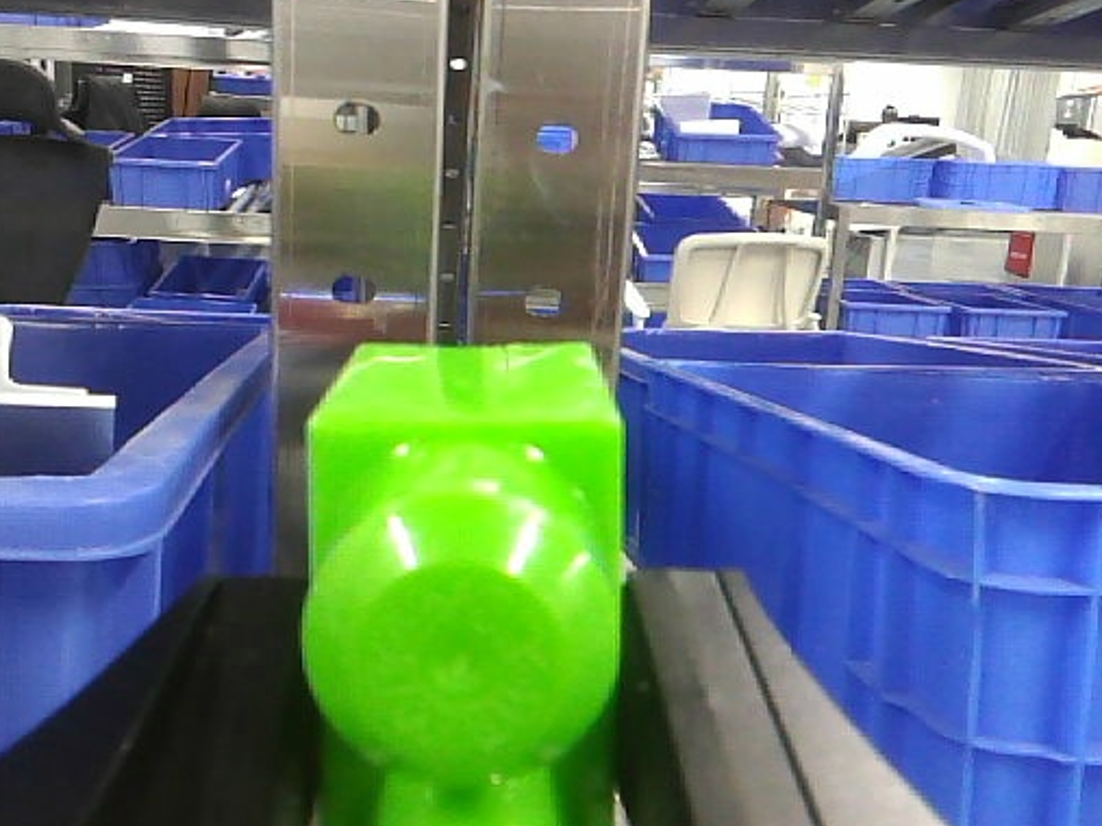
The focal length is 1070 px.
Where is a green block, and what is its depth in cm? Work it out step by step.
Position in the image: (466, 464)
Endpoints: (305, 626), (618, 626)
Size in pixels = 618 − 305 = 313 px
True size ≈ 2.7 cm
Depth = focal length × true size ÷ size in pixels = 1070 × 2.7 ÷ 313 = 9.2 cm
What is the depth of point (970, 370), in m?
0.753
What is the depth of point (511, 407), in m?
0.104
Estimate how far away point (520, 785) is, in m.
0.093
